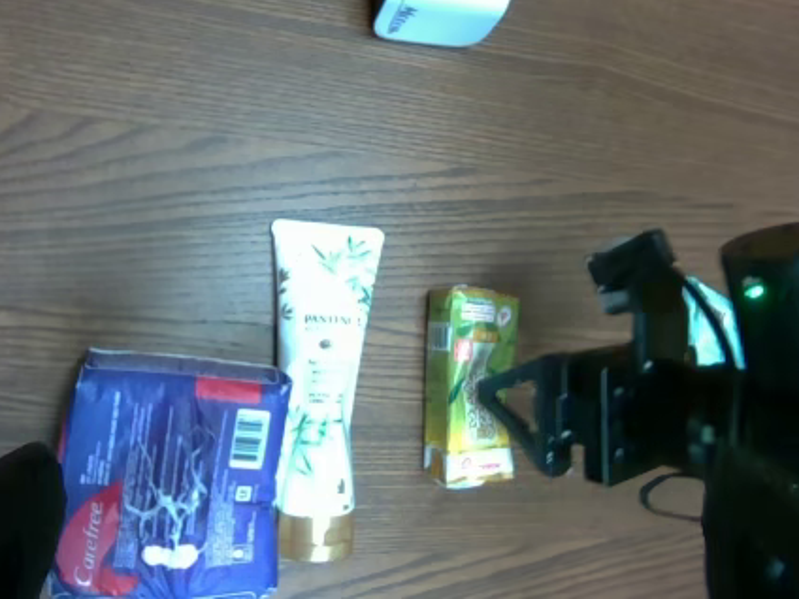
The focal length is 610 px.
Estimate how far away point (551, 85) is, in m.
0.497
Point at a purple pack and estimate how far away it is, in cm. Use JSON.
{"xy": [172, 432], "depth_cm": 33.4}
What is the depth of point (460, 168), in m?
0.466
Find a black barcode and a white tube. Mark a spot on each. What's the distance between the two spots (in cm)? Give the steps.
Black barcode: pixel (247, 451), depth ≈ 34.9 cm
White tube: pixel (326, 253), depth ≈ 41.2 cm
Difference across the image ≈ 12.1 cm
Depth difference = 41.2 − 34.9 = 6.3 cm
Distance = √(difference across the image² + depth difference²) = √(12.1² + 6.3²) = 13.6 cm
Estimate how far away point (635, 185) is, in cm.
51.5
